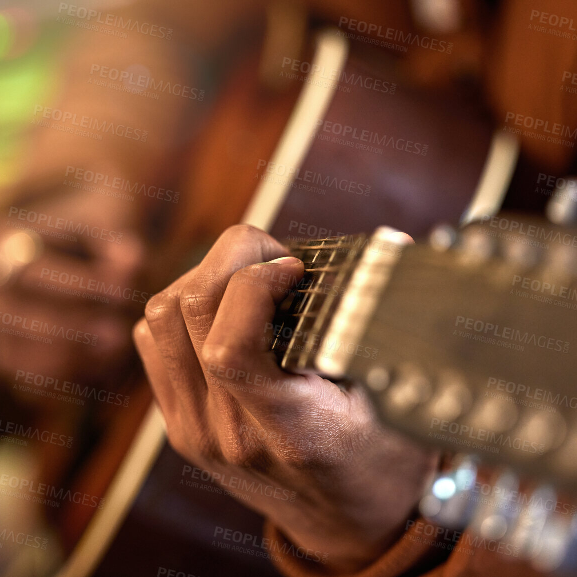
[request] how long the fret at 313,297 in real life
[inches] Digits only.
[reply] 1.7
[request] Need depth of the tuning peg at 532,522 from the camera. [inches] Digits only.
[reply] 7.7
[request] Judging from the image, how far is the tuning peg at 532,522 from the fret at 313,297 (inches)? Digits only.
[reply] 3.8
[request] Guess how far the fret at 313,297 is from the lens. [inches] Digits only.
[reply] 7.9
